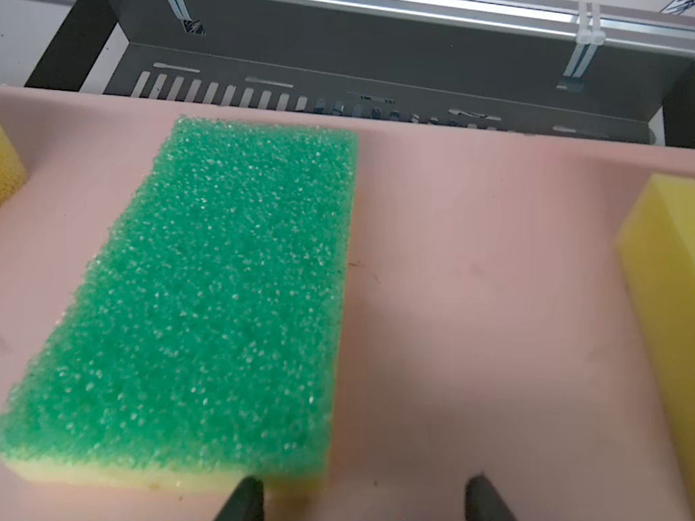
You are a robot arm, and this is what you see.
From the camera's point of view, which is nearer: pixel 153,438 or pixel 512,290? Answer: pixel 153,438
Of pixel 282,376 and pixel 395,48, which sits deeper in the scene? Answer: pixel 395,48
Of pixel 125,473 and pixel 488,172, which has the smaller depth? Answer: pixel 125,473
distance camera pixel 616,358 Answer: around 132 millimeters
